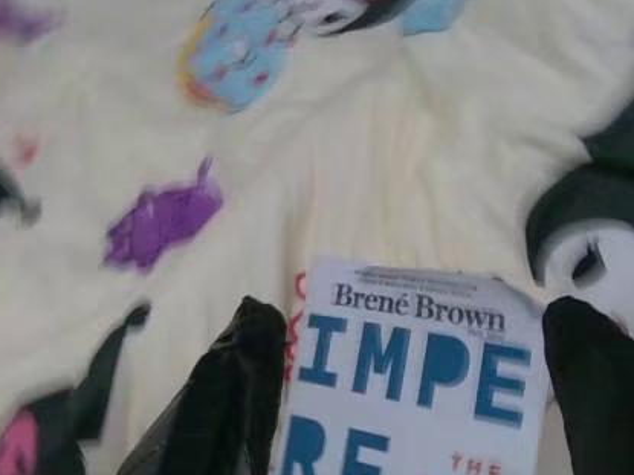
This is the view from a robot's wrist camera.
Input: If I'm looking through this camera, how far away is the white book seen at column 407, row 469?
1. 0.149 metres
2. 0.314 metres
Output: 2.
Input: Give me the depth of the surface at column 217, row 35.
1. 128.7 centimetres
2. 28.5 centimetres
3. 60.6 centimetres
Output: 3.
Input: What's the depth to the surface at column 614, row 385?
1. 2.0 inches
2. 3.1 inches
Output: 2.
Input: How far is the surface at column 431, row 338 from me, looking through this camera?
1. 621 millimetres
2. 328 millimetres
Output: 2.
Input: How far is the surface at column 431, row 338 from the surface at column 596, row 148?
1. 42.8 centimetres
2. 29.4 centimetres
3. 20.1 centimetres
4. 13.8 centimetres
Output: 4.
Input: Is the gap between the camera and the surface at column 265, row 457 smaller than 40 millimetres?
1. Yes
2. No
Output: 2.
